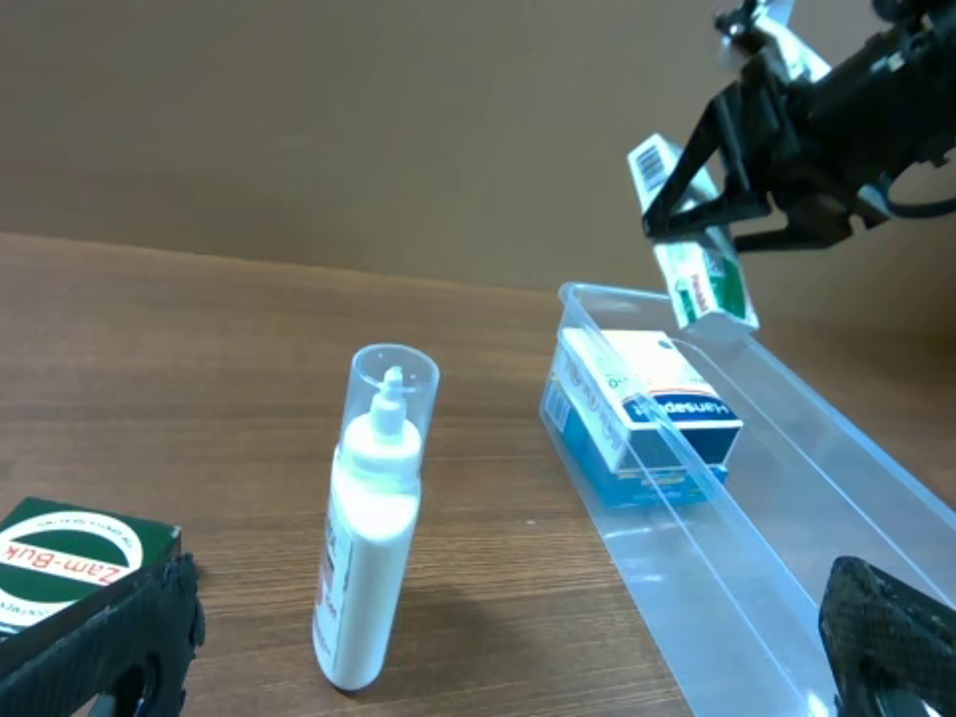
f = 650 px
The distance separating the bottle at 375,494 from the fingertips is 5 inches.
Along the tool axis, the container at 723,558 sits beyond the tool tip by 5 inches.
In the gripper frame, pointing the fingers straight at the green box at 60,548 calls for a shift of 7 inches to the left and 4 inches down.
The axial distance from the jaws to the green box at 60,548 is 5 inches.
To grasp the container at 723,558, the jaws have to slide right.
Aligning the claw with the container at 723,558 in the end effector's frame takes 3 inches to the right and 5 inches down.
